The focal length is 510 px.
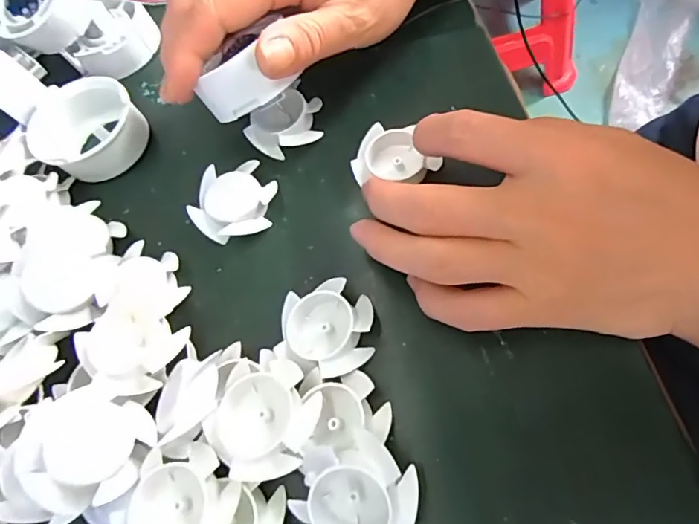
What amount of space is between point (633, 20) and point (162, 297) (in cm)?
126.3

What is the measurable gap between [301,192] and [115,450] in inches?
5.14

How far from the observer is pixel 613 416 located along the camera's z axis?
182 mm

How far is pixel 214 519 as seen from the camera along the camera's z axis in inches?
7.19

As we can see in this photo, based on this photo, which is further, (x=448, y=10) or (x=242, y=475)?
(x=448, y=10)

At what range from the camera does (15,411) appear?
21.7 cm

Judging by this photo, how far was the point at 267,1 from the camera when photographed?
214 millimetres

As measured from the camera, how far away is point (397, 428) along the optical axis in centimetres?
19.7

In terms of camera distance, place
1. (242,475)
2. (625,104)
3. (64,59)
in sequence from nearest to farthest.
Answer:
(242,475) < (64,59) < (625,104)

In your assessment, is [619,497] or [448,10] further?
[448,10]

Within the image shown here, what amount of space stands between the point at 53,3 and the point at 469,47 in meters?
0.222

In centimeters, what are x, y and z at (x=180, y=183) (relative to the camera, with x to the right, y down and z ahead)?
(-8.8, -4.3, 27.4)

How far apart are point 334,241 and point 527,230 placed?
0.096 metres

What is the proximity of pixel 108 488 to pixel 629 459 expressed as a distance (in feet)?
0.595

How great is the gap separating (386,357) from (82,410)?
4.46 inches

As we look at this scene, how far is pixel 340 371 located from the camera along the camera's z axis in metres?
0.204

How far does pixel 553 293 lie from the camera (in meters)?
0.178

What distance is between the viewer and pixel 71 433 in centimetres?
19.6

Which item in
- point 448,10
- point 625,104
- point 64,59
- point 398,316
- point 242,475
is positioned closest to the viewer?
point 242,475

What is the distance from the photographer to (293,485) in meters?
0.196

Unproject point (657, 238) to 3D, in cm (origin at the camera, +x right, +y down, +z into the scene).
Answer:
(10.6, -0.8, 16.5)

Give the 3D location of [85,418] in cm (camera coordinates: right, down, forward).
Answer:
(-9.5, 5.6, 20.0)
